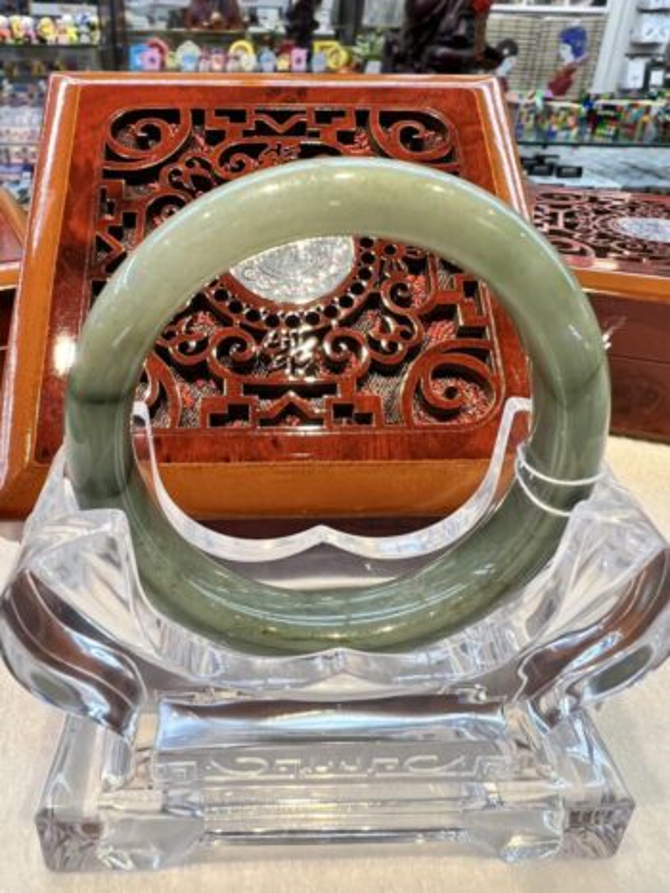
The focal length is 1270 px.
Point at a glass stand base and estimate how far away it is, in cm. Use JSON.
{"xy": [330, 781], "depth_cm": 18.5}
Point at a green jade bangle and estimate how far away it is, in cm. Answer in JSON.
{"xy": [311, 217], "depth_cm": 16.2}
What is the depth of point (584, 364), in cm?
16.8
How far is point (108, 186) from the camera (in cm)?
24.1
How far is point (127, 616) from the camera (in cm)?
17.2
